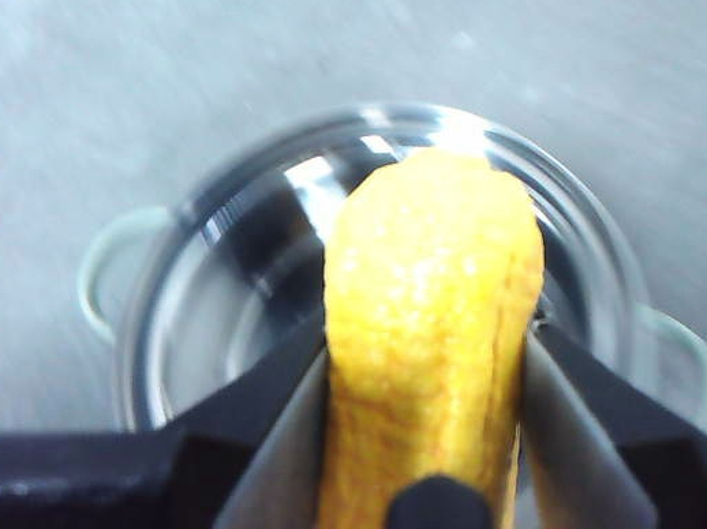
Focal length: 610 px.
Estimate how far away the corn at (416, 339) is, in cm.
10.6
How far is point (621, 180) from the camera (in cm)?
45.3
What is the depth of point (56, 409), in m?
0.399
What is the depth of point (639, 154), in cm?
46.2
